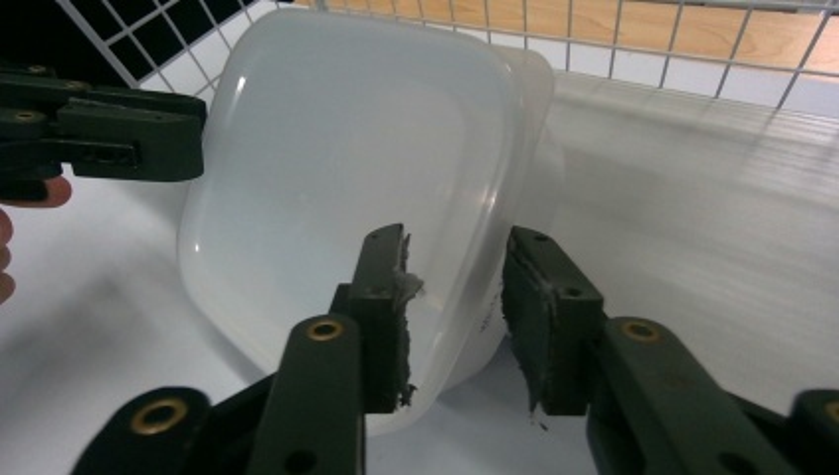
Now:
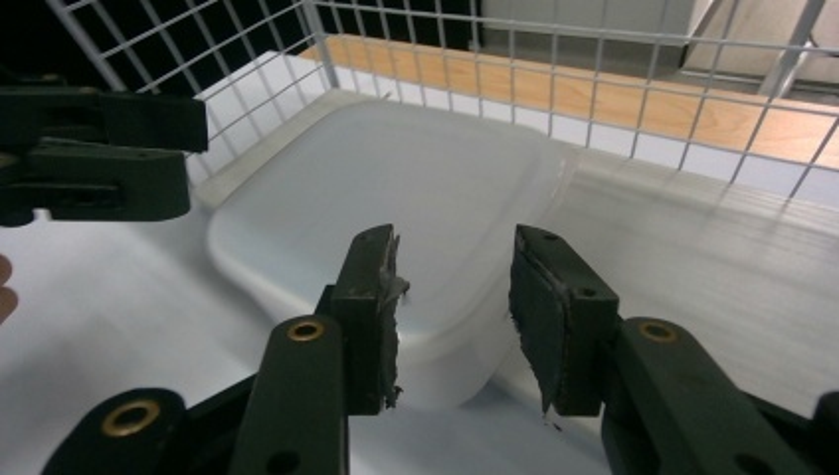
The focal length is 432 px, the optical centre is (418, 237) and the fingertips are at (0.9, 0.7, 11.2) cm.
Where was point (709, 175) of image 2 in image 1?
[752, 101]
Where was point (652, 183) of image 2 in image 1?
[685, 113]
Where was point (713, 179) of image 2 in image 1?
[757, 105]
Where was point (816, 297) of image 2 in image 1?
out of view
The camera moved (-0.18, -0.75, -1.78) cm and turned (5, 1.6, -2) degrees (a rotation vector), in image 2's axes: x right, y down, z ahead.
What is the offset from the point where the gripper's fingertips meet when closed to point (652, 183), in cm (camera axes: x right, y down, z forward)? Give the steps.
Same point in image 1: (685, 113)
Lens distortion: small
Without the rotation = (685, 113) rotated by (-5, -1.6, 2) degrees = (667, 163)
Shift in y = 163 - 183 = -20 px
Pixels from centre = 163 - 237 = -74 px
Depth = (focal length * move down - pixels from centre * move ahead) / shift = (432 * (-0.75) - (-74) * (-1.78)) / (-20) = (-324 - 131.72) / (-20) = -455.72 / (-20) = 22.8 cm
Right of the camera = (x - centre x) * depth / focal length = (652 - 418) * 22.8 / 432 = 12.3 cm
Down from the camera = (y - centre y) * depth / focal length = (183 - 237) * 22.8 / 432 = -2.9 cm
From the fingertips = (right, down, depth) - fingertips = (12.3, -2.9, 22.8) - (0.9, 0.7, 11.2) = (11.4, -3.6, 11.6) cm
Is that point where the fingertips would close? no
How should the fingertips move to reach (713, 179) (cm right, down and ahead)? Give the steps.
Same point in image 1: (757, 105)
Lens distortion: small
Without the rotation = (757, 105) rotated by (-5, -1.6, 2) degrees = (735, 159)
Shift in x = 735 - 713 = 22 px
Pixels from centre = 735 - 418 = 317 px
Depth = (focal length * move right - pixels from centre * move ahead) / shift = (432 * (-0.18) - 317 * (-1.78)) / 22 = (-77.76 - (-564.26)) / 22 = 486.5 / 22 = 22.1 cm
Right of the camera = (x - centre x) * depth / focal length = (713 - 418) * 22.1 / 432 = 15.1 cm
Down from the camera = (y - centre y) * depth / focal length = (179 - 237) * 22.1 / 432 = -3.0 cm
From the fingertips = (right, down, depth) - fingertips = (15.1, -3.0, 22.1) - (0.9, 0.7, 11.2) = (14.2, -3.7, 10.9) cm
Is that point where the fingertips would close? no
